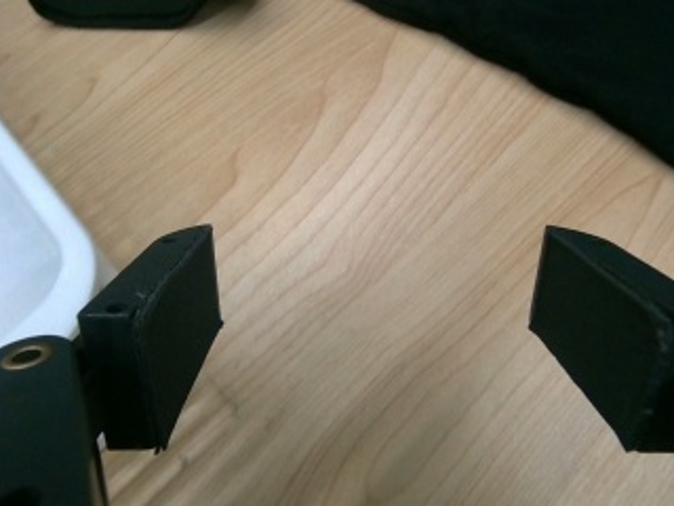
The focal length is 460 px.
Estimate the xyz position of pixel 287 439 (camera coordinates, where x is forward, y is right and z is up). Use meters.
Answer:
(0.142, -0.015, -0.058)

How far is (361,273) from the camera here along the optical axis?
16.5 cm

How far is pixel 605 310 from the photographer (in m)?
0.08

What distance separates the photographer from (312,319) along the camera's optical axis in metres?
0.16

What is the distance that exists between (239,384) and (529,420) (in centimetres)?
9.2

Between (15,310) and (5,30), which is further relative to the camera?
(5,30)

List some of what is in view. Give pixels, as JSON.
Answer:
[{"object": "basket wall", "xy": [62, 247]}]

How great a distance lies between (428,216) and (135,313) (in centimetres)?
12.5

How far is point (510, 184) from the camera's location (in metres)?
0.18

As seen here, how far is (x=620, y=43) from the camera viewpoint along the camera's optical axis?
0.657 ft

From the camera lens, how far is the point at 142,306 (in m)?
0.07

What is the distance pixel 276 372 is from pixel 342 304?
0.03 metres

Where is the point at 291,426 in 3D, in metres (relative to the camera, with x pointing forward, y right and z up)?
(0.144, -0.014, -0.055)

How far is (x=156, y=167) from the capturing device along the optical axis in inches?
7.78

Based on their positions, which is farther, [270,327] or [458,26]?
[458,26]

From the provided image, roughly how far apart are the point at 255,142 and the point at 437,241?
90 millimetres

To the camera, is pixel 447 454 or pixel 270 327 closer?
pixel 447 454

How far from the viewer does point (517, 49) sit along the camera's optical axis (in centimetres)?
20.3
